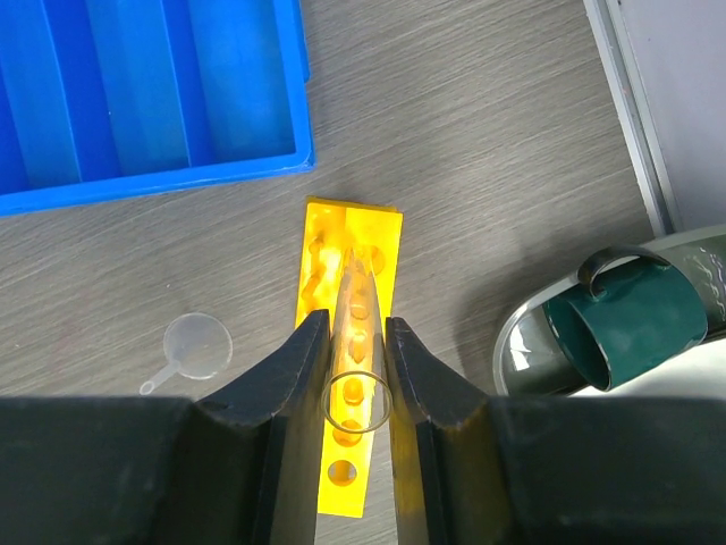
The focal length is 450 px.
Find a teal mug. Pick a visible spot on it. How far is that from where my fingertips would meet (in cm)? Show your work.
Where the fingertips would meet: pixel (356, 326), depth ~ 14.9 cm
Teal mug: pixel (633, 315), depth ~ 32.0 cm
Forward = object depth - fingertip depth = 32.0 - 14.9 = 17.1 cm
Right of the fingertips ~ 19.8 cm
Down from the fingertips ~ 1.3 cm
Straight-line distance = sqrt(forward**2 + right**2 + down**2) = sqrt(17.1**2 + 19.8**2 + 1.3**2) = 26.2 cm
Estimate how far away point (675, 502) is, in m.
0.029
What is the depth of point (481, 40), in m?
0.372
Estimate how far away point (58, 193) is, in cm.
30.1
